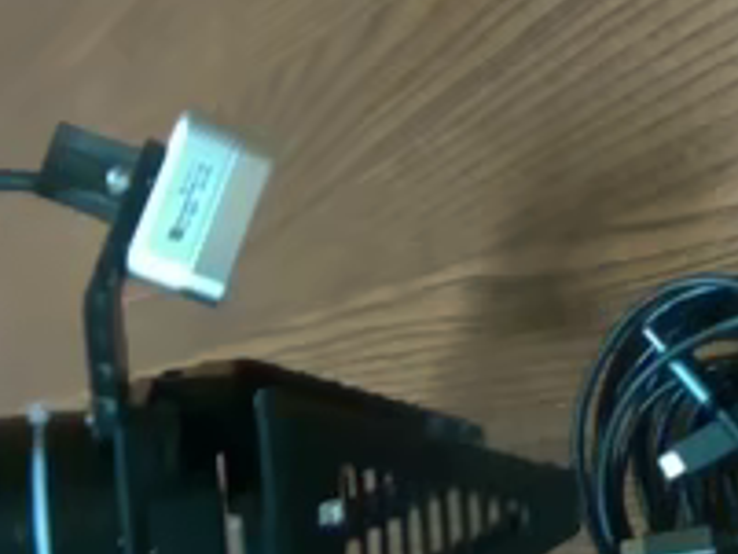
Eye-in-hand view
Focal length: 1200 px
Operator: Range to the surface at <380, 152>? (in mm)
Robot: 519 mm
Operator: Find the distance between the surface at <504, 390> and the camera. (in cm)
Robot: 45.0 cm
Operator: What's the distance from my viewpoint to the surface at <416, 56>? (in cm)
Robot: 50.1 cm
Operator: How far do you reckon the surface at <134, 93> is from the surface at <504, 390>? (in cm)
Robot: 34.8 cm
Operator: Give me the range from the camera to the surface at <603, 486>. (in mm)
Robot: 378 mm
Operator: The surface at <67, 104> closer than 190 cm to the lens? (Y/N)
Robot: Y
